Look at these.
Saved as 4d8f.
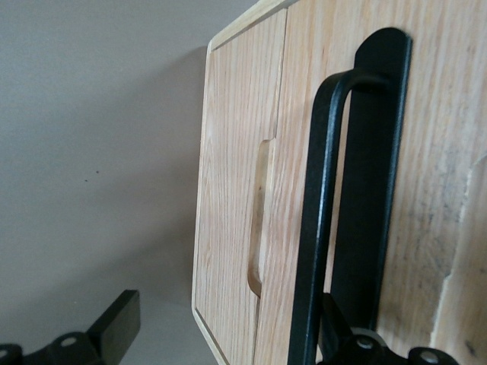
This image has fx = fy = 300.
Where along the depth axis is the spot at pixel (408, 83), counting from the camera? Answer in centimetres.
~12.3 cm.
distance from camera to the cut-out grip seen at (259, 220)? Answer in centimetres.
~23.0 cm.
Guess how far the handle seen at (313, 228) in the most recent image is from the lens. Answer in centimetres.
~12.3 cm.
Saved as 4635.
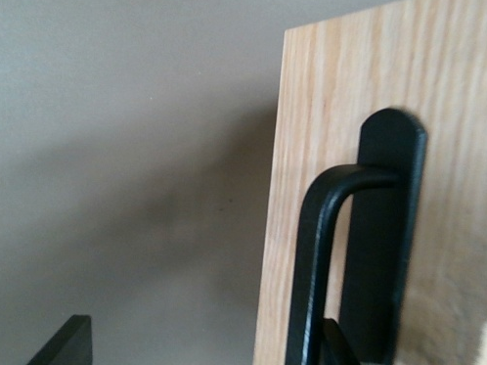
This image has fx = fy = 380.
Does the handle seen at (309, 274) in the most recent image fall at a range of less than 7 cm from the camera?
Nope.
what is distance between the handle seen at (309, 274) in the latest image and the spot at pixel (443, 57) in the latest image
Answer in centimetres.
~8.8 cm.
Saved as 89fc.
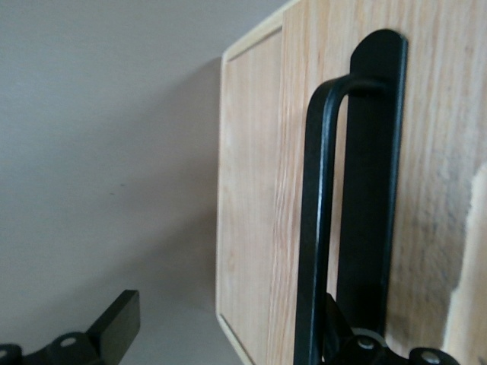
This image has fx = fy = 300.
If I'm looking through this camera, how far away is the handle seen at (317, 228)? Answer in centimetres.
~12.0 cm.
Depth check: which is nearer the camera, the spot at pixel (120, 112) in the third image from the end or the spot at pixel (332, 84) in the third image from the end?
The spot at pixel (332, 84) in the third image from the end.
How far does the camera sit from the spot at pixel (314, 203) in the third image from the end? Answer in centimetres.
~12.2 cm.
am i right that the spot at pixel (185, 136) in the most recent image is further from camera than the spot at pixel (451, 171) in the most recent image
Yep.
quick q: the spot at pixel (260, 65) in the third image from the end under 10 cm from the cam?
Nope.
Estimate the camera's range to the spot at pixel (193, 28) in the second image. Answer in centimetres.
~33.8 cm.
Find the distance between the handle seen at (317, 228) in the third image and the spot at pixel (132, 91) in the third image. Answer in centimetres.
~26.6 cm.
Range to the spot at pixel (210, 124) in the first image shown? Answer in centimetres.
~32.0 cm.
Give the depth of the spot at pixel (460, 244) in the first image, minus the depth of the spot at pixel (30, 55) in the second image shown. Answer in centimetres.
-17.8 cm.
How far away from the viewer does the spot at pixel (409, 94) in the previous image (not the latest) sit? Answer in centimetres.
~14.4 cm.
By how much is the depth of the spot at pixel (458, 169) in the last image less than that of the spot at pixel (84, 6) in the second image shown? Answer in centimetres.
18.8 cm.
